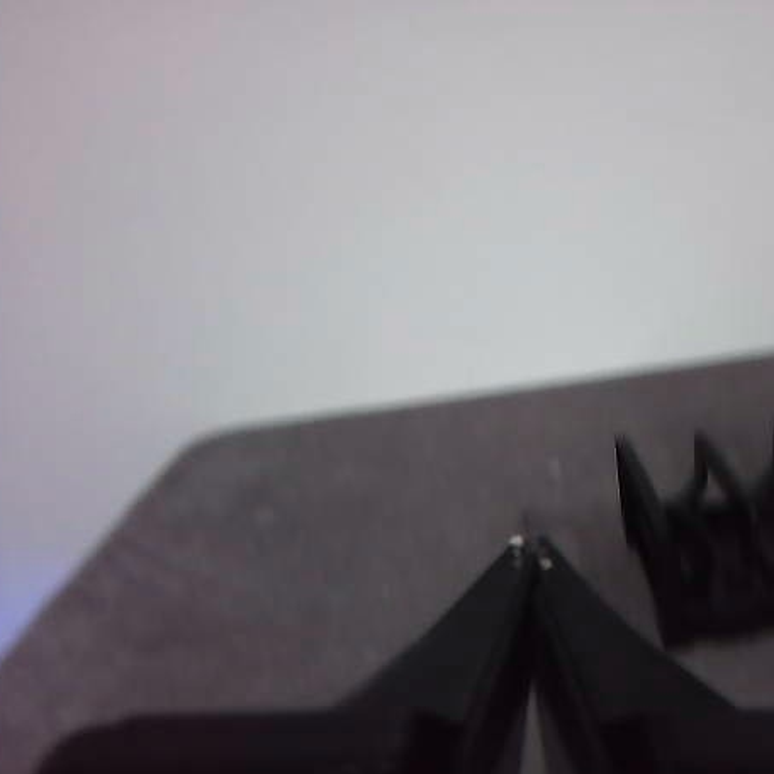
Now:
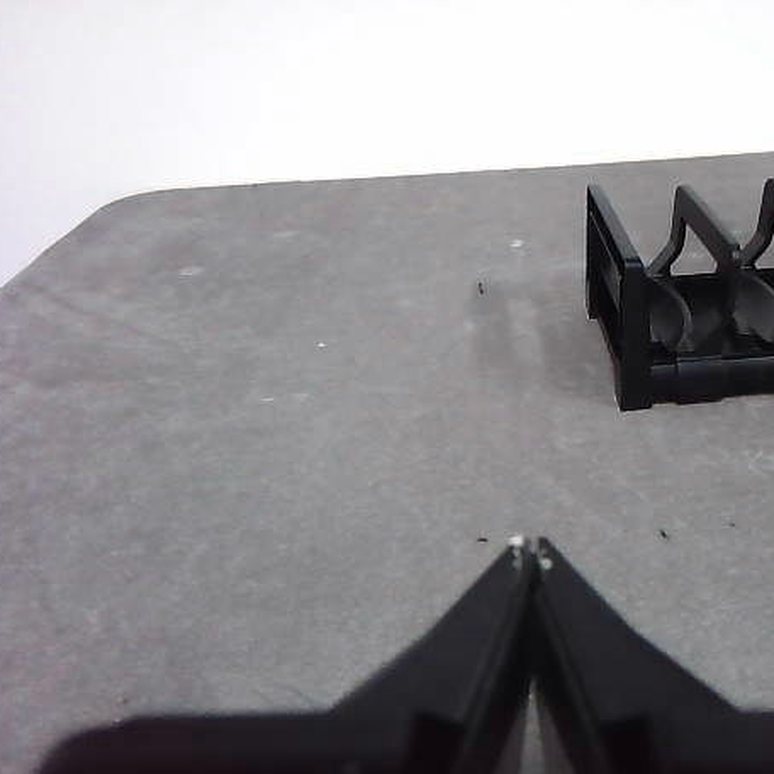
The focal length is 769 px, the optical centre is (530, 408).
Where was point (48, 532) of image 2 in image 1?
out of view
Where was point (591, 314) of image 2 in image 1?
[629, 546]
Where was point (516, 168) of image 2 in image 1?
[549, 383]
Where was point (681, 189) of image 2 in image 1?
[698, 436]
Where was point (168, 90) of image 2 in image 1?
[241, 345]
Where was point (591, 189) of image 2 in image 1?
[618, 439]
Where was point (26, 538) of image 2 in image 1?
out of view
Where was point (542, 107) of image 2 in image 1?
[568, 330]
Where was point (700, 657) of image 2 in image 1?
out of view
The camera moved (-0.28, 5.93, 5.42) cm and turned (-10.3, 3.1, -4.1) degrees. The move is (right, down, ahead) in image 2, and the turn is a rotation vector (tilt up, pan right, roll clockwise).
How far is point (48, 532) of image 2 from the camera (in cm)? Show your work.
In image 1: out of view, so can't triangulate
Estimated depth ≈ 32.8 cm
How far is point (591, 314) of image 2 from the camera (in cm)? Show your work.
In image 1: (629, 546)
Lens distortion: small
Corrected for the turn = (629, 546) rotated by (10.3, -3.1, 4.1) degrees = (581, 411)
Shift in y = 411 - 314 = 97 px
Pixels from centre = 411 - 408 = 3 px
Depth = (focal length × move down - pixels from centre × move ahead) / shift = (769 × 5.93 - 3 × 5.42) / 97 = (4560.17 - 16.26) / 97 = 4543.91 / 97 = 46.8 cm
